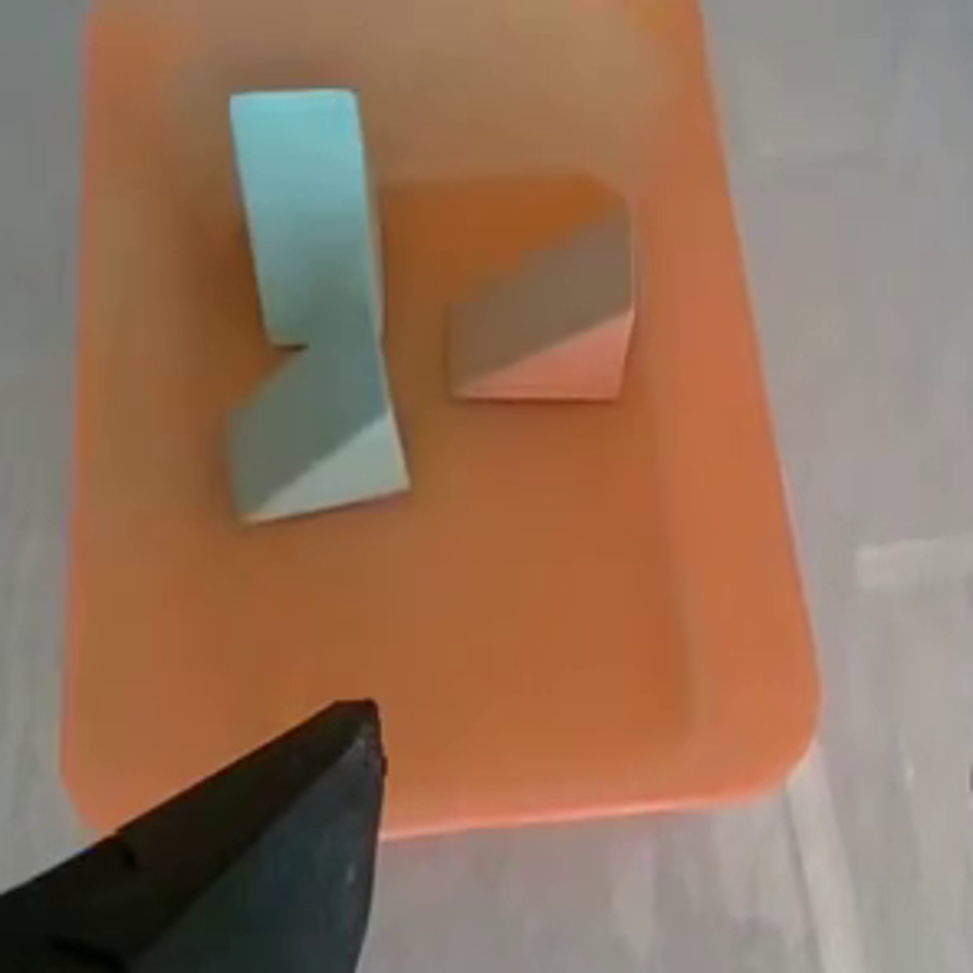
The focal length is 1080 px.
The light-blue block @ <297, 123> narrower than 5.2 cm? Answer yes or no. yes
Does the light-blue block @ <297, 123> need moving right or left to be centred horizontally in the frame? right
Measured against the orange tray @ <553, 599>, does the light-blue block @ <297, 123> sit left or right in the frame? left
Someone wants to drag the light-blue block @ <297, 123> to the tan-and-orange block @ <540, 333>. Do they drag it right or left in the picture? right
